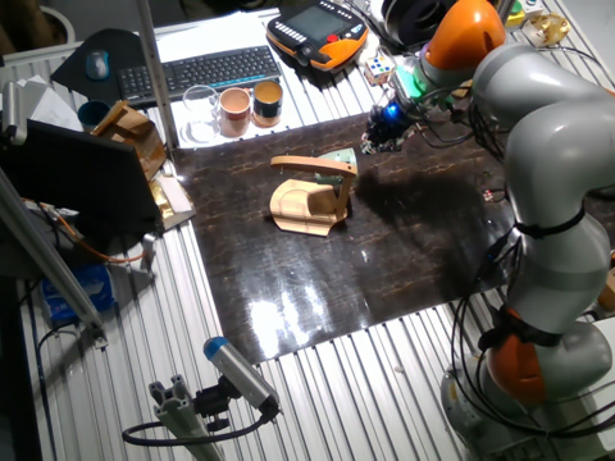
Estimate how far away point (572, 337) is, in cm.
98.3
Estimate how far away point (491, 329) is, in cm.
100.1
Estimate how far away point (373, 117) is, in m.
1.37
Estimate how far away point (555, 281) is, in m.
0.90
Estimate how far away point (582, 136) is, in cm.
79.5
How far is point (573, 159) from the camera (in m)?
0.80
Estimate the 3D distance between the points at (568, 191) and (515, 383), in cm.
33.8
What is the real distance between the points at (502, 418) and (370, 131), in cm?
69.3
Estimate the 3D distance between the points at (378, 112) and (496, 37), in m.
0.35
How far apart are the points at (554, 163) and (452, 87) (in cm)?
44.1
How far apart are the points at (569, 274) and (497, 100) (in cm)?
30.4
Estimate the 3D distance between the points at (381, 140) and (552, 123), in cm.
58.5
